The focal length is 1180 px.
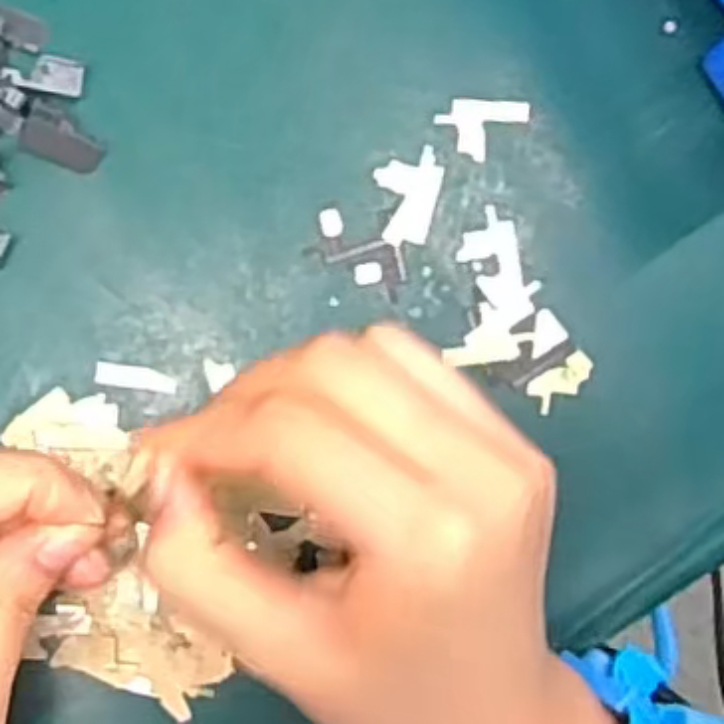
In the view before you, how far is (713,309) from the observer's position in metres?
0.359

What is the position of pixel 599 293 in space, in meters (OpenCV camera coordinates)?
(0.069, -0.020, 0.352)

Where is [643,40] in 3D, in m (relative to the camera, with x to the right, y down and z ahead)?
(0.082, -0.093, 0.359)

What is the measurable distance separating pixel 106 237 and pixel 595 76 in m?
0.149

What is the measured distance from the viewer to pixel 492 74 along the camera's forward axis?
0.350 metres

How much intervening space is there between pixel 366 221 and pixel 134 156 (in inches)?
2.67

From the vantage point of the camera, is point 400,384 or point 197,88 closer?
point 400,384

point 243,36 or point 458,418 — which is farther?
point 243,36

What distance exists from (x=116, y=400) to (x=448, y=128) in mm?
122

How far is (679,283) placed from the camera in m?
0.358

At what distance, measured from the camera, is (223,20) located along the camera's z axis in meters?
0.343

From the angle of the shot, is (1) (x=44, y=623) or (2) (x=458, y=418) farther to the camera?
(1) (x=44, y=623)

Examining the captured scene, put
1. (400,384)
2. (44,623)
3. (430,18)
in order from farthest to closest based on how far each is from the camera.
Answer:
(430,18) → (44,623) → (400,384)

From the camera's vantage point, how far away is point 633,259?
35.5 centimetres

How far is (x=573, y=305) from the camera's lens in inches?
13.77

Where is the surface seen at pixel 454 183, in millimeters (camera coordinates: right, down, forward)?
(26, -51, 345)

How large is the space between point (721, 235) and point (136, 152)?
174mm

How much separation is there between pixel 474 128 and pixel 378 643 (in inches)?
6.12

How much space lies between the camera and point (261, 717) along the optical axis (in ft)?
1.073

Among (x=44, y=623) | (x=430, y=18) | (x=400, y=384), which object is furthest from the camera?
(x=430, y=18)

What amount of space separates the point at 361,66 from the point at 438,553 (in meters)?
0.158

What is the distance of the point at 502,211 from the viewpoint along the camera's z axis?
347 mm

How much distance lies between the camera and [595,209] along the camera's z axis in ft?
1.158
